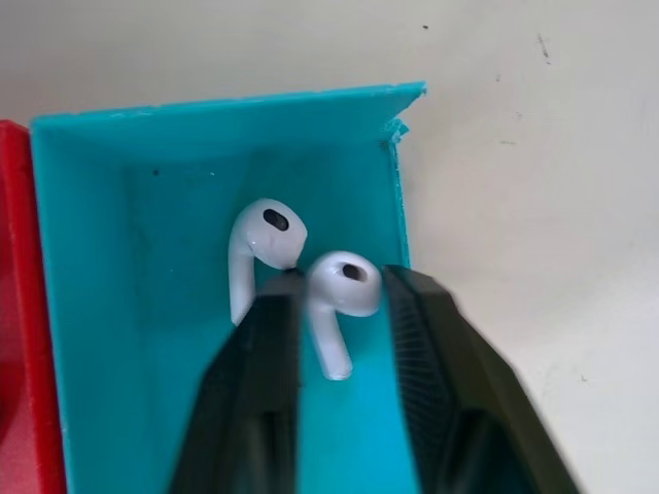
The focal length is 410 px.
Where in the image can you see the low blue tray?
[94, 258]

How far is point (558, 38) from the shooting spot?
12.4cm

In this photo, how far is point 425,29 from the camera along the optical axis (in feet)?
0.391

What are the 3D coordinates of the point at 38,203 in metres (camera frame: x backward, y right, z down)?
(-0.081, -0.058, -0.009)

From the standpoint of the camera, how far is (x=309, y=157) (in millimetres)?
113

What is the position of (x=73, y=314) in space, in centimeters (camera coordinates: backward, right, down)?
(-8.7, -5.4, 1.5)

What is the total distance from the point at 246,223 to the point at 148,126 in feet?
0.100

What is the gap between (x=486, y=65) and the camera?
122 millimetres

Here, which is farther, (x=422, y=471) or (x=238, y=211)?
(x=238, y=211)

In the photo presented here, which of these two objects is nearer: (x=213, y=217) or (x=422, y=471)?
(x=422, y=471)

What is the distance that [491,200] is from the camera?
0.406ft

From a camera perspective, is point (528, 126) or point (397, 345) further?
point (528, 126)

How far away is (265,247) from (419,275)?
3.7cm

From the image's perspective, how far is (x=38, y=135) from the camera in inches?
3.18

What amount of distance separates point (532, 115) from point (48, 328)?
0.141 meters

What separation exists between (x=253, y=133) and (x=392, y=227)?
0.047 metres

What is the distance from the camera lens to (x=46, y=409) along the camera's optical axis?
0.084 meters

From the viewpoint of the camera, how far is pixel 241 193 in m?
0.113
